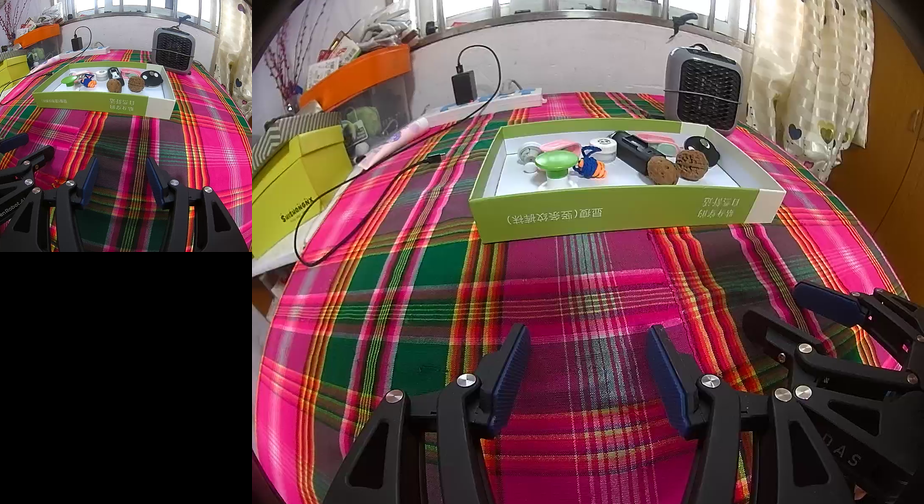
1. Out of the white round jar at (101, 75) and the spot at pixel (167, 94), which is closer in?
the spot at pixel (167, 94)
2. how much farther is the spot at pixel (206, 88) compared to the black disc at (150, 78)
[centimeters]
~3.5 cm
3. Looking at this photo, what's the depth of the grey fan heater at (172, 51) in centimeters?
~24.9 cm
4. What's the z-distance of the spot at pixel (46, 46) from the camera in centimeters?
~42.6 cm
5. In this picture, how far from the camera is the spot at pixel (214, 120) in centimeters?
~17.5 cm
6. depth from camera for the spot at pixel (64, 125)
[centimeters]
~16.0 cm
